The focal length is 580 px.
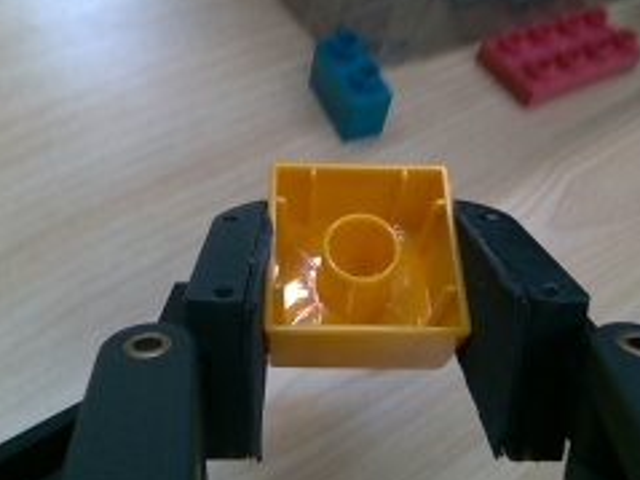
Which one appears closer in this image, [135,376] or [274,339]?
[135,376]

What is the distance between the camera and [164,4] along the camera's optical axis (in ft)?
0.746

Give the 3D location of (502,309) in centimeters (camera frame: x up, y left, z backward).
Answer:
(-0.9, -2.4, -7.8)

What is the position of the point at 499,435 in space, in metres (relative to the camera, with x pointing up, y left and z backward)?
(-0.026, -0.024, -0.079)

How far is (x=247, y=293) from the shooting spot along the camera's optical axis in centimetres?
7.6

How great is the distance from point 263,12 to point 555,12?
126 mm

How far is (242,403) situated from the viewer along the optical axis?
0.077 meters

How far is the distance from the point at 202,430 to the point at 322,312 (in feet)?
0.115

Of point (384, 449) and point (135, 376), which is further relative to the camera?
point (384, 449)

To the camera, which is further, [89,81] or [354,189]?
[89,81]

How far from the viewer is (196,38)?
0.218 meters

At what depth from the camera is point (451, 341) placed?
0.089m

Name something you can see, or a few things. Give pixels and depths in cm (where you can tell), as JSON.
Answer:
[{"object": "flat red plate", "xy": [561, 52], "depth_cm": 22.6}, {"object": "blue brick", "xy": [352, 84], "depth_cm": 18.8}, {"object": "orange brick", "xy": [362, 266]}]

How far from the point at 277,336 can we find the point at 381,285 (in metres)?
0.018

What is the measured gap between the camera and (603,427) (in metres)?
0.068

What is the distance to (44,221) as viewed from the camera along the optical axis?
0.166m

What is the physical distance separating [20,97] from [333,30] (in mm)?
111

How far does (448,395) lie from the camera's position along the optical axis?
0.509 ft
